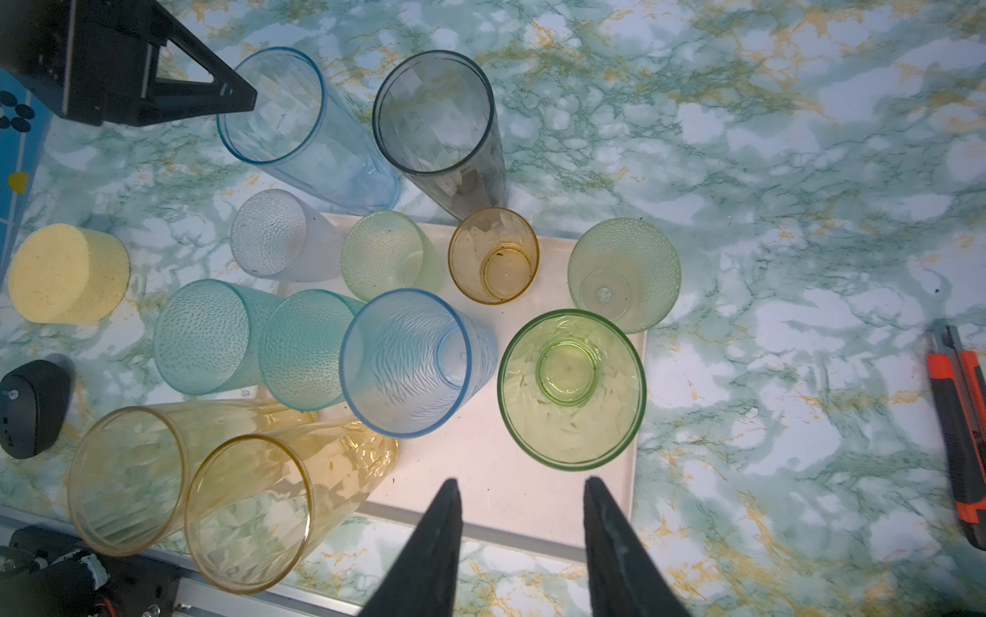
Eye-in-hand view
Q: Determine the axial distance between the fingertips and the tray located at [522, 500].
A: approx. 5.8 in
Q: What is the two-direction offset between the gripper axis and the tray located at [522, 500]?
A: right by 0.1 in and down by 8.4 in
